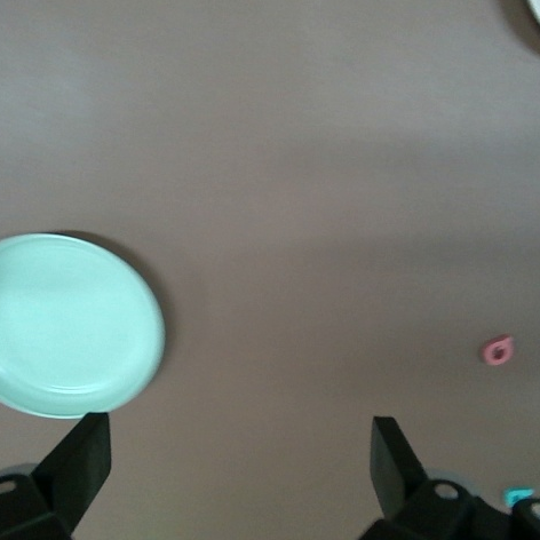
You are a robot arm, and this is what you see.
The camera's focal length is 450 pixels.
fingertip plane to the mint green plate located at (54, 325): 29 cm
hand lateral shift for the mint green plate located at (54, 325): 21 cm to the left
